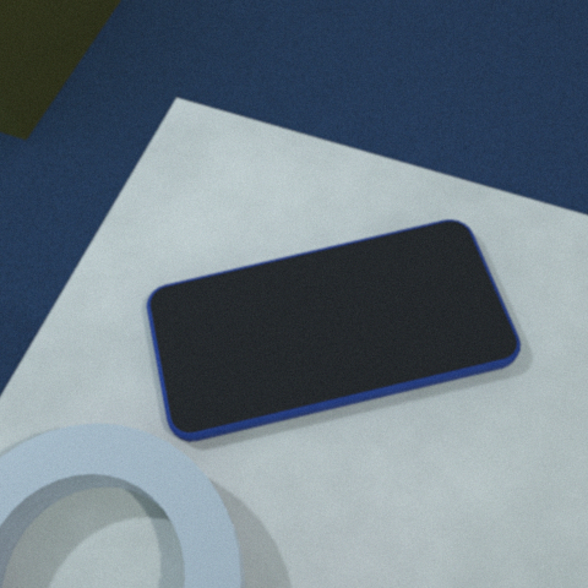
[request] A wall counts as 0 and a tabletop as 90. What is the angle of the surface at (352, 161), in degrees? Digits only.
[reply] 90
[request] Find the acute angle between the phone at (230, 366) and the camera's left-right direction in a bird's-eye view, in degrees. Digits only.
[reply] 14
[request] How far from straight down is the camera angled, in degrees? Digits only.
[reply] 27
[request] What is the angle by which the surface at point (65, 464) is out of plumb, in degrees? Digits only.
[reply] 90
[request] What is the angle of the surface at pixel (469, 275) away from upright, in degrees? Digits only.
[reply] 90
